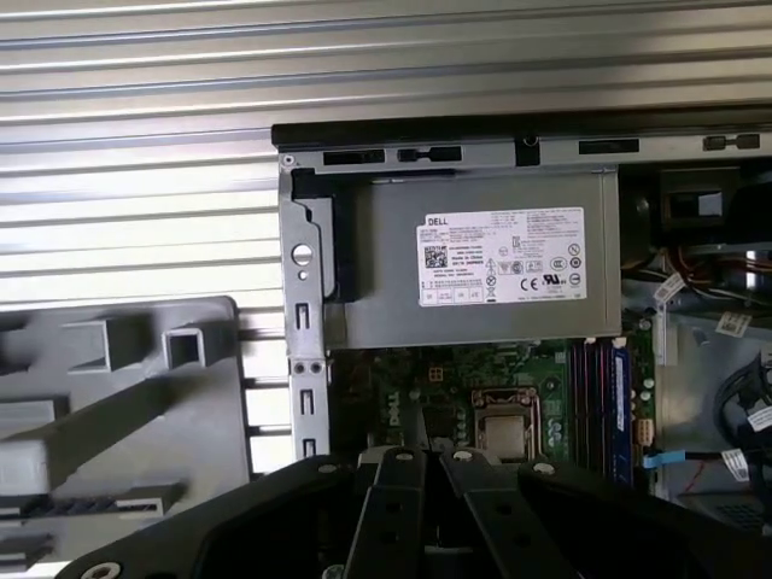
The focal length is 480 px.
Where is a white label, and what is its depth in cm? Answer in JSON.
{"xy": [501, 256], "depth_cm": 22.1}
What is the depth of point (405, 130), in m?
0.21
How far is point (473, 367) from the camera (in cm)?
36.7
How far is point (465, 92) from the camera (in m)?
0.36
